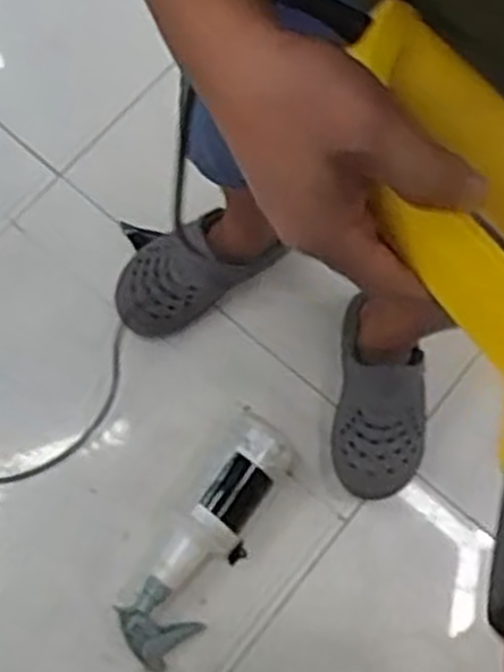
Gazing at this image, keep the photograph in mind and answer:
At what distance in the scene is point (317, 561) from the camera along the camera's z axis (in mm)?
1193

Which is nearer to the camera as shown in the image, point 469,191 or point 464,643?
point 469,191

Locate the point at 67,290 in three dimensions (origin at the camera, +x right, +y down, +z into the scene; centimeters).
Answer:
(-26.3, -6.6, 128.2)

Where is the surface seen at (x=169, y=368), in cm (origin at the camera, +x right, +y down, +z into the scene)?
(-10.8, 4.1, 119.3)

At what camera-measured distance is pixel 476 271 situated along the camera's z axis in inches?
14.67

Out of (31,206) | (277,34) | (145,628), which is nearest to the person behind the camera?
(277,34)

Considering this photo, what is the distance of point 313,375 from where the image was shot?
1.233 metres

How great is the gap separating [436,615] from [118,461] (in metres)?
0.447

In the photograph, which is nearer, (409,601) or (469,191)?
(469,191)

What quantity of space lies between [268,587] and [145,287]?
407 millimetres

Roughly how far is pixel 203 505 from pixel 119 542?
142mm

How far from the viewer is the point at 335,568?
3.928 ft

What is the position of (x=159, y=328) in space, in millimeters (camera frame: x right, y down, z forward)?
(-121, -10, 1181)

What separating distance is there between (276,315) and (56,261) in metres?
0.322

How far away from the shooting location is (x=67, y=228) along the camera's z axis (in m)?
1.284

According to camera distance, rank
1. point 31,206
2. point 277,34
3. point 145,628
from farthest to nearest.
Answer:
1. point 31,206
2. point 145,628
3. point 277,34

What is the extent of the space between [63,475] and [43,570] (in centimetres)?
11.9

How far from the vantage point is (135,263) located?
3.916 ft

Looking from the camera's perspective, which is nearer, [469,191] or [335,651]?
[469,191]

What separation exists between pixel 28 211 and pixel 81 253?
0.095m

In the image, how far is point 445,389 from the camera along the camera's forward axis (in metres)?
1.231

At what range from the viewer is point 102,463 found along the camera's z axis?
1186 millimetres

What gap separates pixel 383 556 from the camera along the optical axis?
3.993 feet
